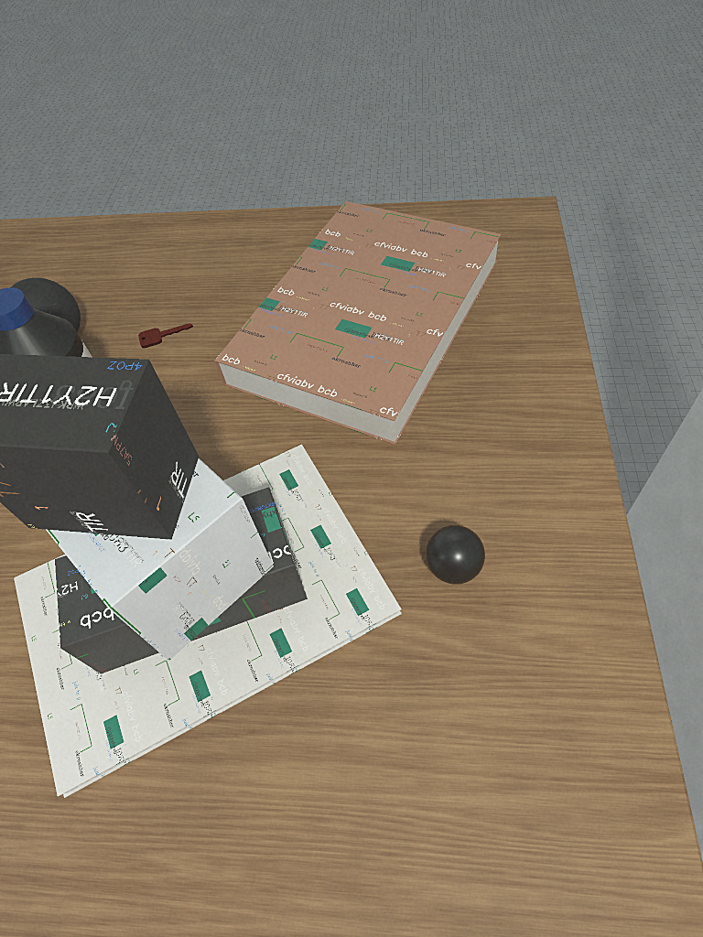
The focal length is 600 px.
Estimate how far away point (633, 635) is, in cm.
38.4
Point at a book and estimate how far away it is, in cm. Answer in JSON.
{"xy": [362, 318], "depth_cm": 52.5}
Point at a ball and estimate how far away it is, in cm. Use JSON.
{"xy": [455, 554], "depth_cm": 38.5}
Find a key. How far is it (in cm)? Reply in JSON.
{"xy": [156, 335], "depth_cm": 57.8}
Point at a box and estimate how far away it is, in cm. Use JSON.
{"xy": [91, 446], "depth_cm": 22.6}
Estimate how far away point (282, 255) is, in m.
0.637
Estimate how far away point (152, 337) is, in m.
0.577
